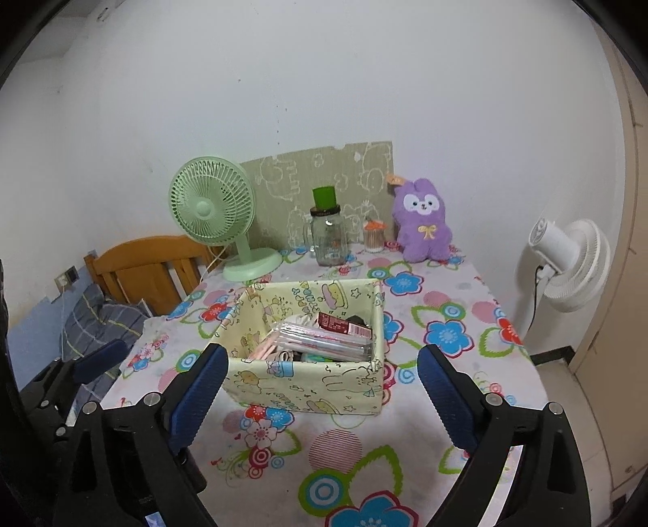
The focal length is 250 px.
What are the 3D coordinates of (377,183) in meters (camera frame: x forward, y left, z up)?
(0.630, -0.149, 0.253)

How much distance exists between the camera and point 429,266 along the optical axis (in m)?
0.532

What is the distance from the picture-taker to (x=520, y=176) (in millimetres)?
526

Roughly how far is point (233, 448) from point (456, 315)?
0.392 metres

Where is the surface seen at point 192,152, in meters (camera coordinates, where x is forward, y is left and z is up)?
(0.637, 0.408, 0.395)

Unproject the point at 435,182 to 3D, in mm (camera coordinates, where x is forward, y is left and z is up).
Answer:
(597, -311, 260)

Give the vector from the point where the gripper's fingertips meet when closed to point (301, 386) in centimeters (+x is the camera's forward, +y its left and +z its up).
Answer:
(10.9, 2.2, -7.5)

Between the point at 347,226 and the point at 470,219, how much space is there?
37.3cm

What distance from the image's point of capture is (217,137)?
1.999 feet

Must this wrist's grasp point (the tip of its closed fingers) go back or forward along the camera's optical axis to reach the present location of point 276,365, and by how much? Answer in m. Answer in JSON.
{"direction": "forward", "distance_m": 0.098}

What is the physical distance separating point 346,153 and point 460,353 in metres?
0.544

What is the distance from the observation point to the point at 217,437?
247 mm

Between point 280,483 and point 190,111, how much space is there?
35.31 inches

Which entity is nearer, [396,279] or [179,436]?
[179,436]

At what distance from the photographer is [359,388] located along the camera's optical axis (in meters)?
0.225

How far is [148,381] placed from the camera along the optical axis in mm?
336

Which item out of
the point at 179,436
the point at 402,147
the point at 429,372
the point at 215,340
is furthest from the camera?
the point at 402,147

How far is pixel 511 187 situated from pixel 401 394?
0.682 metres

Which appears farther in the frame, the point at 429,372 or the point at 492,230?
the point at 492,230

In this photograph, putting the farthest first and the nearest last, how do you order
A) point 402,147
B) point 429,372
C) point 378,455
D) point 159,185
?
1. point 159,185
2. point 402,147
3. point 378,455
4. point 429,372

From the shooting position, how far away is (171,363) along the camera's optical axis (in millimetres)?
375

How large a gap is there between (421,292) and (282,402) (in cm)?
32.4

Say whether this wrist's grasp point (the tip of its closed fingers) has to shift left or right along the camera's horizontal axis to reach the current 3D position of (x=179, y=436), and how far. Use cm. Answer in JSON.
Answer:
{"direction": "left", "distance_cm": 4.9}

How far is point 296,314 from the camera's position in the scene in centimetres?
37.6

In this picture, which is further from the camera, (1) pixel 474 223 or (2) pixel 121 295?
(2) pixel 121 295

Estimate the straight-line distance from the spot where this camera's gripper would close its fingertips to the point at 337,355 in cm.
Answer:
12.9

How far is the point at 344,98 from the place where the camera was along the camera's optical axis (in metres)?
0.523
